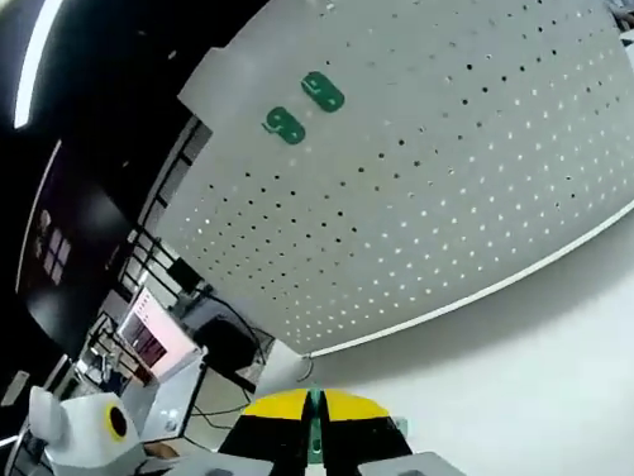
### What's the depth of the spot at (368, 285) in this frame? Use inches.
Depth: 13.7 inches.

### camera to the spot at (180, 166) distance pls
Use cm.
367.6 centimeters from the camera.

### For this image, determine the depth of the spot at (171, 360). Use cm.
Depth: 64.1 centimeters.

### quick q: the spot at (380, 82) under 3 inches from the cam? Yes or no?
No.

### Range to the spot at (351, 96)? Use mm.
I'd estimate 226 millimeters.

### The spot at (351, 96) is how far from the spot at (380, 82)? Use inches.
1.2 inches

